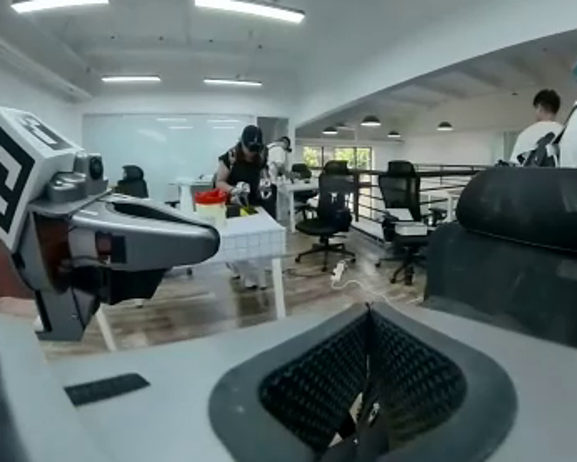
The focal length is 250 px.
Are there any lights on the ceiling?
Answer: Yes, there are several lights on the ceiling.
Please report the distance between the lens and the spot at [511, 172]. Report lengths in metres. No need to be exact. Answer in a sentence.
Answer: It's roughly 0.4 m from the lens.
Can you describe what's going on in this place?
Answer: This is a bright, open office or workshop with a wood-look floor, desks and rolling chairs. A few people are around the room, and one near the middle is bent over a table using their hands. Parts of gripper-like devices fill the foreground.
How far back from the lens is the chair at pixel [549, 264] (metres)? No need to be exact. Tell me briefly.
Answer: 0.3 m, roughly.
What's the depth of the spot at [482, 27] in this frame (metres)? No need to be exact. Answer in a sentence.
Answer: The spot at [482, 27] sits about 1.3 m away.
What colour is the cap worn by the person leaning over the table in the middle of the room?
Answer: The cap is black or very dark.
